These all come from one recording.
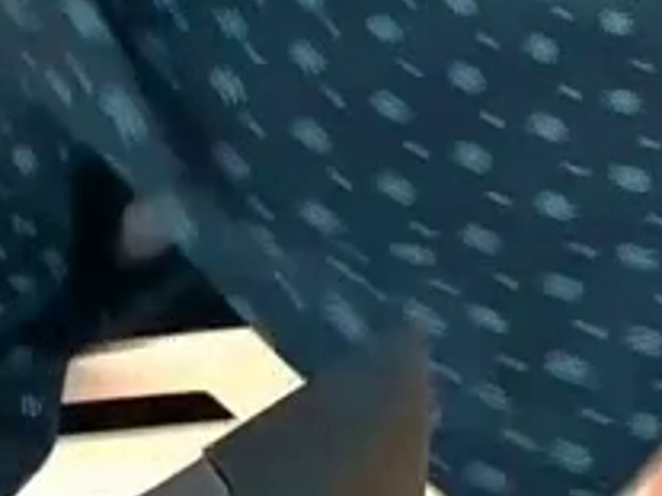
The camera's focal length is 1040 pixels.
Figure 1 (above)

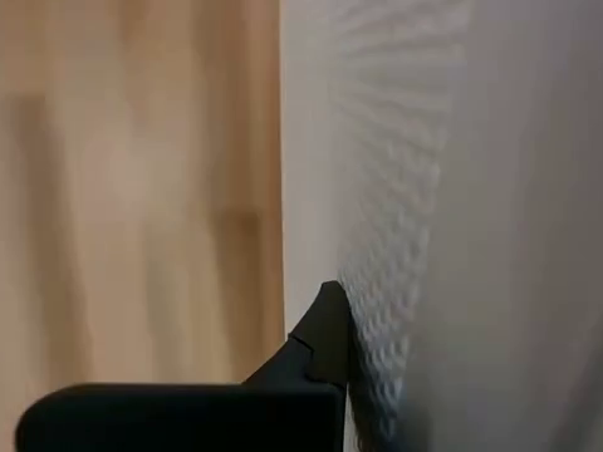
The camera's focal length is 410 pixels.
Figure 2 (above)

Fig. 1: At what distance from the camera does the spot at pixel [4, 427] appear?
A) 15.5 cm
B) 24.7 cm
B)
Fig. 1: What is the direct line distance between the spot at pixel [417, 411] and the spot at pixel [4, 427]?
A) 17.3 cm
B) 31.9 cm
A)
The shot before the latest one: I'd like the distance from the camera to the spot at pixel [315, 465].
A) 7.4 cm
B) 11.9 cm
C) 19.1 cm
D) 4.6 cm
A)
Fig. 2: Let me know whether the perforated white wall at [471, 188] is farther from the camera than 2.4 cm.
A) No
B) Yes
B)
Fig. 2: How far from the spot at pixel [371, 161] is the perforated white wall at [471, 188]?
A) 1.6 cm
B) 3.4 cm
B)
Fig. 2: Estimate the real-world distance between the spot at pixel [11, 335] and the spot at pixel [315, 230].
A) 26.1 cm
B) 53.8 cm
A)
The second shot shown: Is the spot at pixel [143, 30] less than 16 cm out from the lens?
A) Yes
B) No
B)
